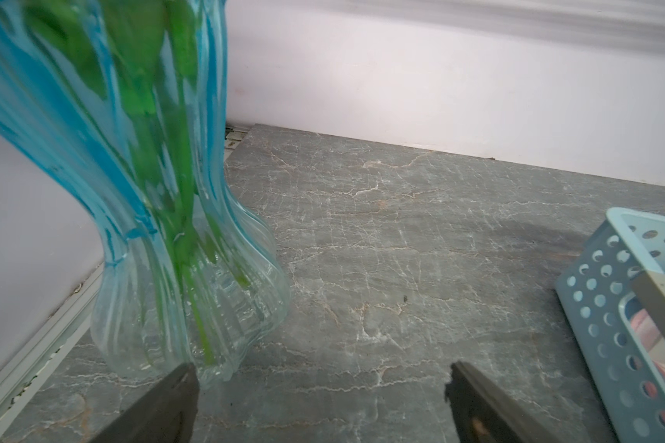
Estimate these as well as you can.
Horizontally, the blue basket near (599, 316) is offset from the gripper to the right.
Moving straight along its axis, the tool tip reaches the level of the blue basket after 8.5cm.
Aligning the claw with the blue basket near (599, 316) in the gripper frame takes 21.0cm right and 5.6cm down.
